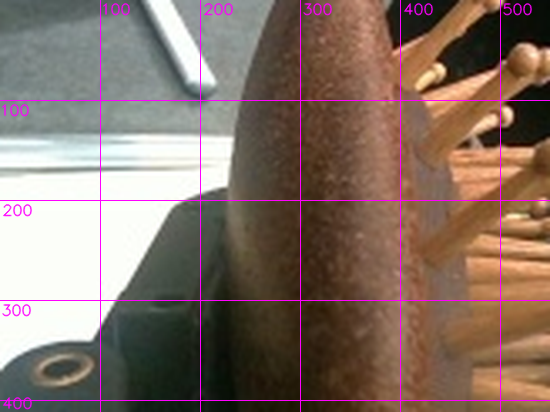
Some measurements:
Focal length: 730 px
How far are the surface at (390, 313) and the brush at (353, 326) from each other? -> 0.4 cm.
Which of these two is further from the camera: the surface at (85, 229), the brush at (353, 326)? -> The surface at (85, 229).
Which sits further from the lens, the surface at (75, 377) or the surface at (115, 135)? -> The surface at (115, 135).
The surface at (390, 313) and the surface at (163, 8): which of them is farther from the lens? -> The surface at (163, 8).
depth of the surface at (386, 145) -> 7.4 cm.
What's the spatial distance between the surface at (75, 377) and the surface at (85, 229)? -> 30.1 cm.
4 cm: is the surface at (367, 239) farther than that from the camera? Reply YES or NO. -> YES.
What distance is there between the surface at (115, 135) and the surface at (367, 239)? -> 134.3 cm.
